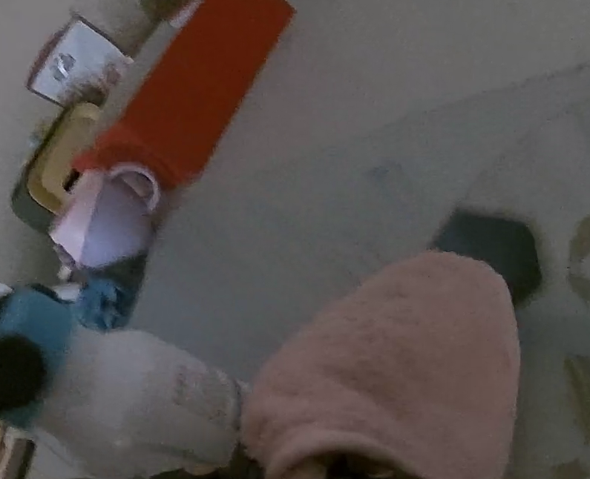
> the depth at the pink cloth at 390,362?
13.5 cm
